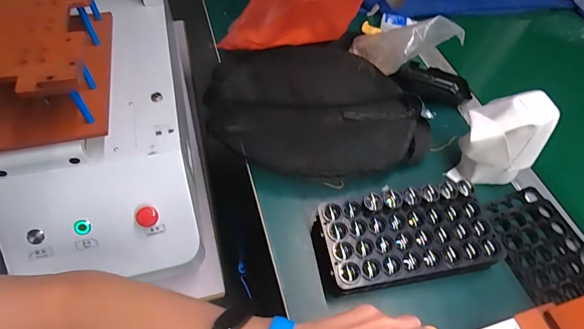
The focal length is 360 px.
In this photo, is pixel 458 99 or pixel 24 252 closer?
pixel 24 252

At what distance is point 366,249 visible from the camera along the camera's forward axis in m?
0.397

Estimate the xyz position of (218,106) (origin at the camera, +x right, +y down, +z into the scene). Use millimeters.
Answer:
(-106, -83, 521)

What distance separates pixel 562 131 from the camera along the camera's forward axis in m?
0.876

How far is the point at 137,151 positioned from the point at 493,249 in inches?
18.67

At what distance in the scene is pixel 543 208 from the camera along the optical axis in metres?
0.473

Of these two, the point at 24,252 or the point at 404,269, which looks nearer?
the point at 404,269

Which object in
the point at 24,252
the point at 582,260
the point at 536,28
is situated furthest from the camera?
the point at 536,28

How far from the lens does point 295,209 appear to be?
18.66 inches

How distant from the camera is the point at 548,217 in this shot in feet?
1.516

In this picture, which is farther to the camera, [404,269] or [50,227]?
[50,227]

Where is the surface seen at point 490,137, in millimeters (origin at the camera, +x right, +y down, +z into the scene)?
(231, -31, 420)

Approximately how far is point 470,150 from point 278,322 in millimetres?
323

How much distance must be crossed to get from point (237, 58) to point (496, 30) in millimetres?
818

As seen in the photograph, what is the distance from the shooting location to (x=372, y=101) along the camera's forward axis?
1.690 ft

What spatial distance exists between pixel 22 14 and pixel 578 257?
76.1cm

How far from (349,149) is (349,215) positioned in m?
0.101

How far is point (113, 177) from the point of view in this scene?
1.644 feet

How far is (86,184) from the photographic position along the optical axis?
19.55 inches

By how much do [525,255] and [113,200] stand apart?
1.758 ft

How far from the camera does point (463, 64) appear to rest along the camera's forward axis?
3.675 ft

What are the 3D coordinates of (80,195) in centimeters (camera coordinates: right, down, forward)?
(-29.2, 4.3, 49.8)

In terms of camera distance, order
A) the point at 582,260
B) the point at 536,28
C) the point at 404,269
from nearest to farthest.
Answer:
the point at 404,269
the point at 582,260
the point at 536,28
